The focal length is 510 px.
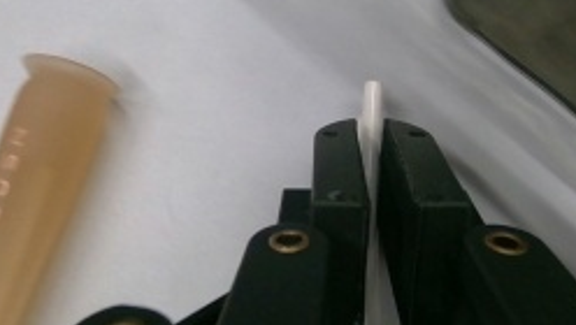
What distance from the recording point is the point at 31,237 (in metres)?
0.11

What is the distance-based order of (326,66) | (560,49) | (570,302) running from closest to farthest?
1. (570,302)
2. (560,49)
3. (326,66)

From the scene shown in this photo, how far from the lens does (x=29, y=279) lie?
109 millimetres

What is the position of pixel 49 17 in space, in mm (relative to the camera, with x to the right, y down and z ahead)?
(-62, -38, 133)

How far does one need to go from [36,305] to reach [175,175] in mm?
39

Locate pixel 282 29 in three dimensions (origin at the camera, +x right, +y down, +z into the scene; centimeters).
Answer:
(-0.1, -3.4, 12.6)

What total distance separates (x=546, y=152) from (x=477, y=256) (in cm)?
6.1

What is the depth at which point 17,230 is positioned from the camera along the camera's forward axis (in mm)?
108

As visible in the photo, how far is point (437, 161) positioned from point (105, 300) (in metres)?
0.07

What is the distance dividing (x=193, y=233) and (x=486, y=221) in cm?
6.3

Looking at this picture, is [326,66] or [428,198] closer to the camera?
[428,198]

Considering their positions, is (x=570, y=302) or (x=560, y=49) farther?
(x=560, y=49)

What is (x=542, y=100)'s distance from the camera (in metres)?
0.11

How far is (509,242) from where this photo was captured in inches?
2.61

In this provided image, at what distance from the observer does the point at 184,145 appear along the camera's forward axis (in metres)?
0.12

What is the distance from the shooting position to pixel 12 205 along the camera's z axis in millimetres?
108

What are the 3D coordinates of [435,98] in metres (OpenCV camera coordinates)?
(0.035, -0.015, 0.117)

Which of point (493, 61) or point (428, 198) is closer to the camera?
point (428, 198)

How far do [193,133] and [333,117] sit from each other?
3.3 centimetres

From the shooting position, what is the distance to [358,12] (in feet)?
0.41

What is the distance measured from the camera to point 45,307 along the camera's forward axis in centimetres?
11.1

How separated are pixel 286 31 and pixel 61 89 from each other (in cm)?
5.4

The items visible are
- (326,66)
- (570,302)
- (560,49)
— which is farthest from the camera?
(326,66)
